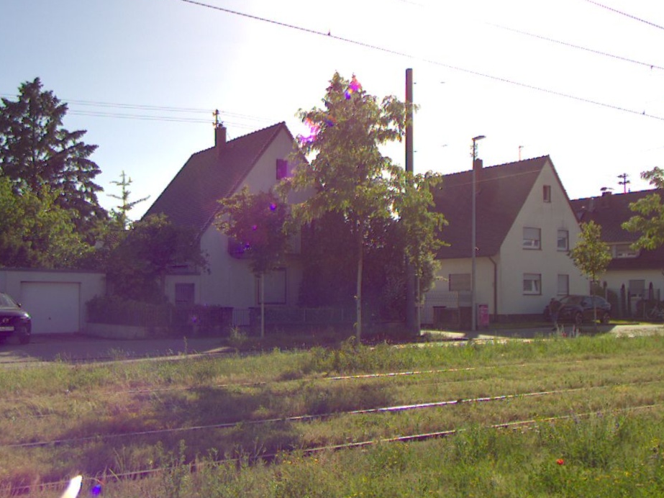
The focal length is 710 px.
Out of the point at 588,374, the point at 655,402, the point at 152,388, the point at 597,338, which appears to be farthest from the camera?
the point at 597,338

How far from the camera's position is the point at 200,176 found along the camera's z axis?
3534cm

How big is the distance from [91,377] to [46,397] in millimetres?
2054

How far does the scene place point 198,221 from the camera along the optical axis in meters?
31.1

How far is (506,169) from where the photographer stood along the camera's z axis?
47.6 meters

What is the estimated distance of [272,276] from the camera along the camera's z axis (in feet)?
109

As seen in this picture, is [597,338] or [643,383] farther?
[597,338]

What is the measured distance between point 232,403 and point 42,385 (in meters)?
3.11

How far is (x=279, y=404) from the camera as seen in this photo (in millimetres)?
8462

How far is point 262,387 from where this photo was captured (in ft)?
29.4

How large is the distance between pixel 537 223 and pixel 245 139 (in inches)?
808

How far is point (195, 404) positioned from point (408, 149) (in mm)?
24735

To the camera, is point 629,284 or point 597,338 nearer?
point 597,338

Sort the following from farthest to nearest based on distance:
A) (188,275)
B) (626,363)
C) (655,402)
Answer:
(188,275) > (626,363) > (655,402)

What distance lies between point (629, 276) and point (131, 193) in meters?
38.1

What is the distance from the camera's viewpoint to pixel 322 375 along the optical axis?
36.8 feet

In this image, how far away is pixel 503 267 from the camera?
4413 centimetres

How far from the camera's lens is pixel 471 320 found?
3439 cm

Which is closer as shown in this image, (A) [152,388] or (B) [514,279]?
(A) [152,388]

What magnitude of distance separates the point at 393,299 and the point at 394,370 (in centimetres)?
2000

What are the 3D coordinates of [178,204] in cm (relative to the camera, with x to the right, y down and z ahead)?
(-771, -213, 3479)

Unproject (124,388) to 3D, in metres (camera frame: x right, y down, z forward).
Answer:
(-2.82, 1.82, 9.30)

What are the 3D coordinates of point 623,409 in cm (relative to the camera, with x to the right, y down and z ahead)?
(308, 166, 816)
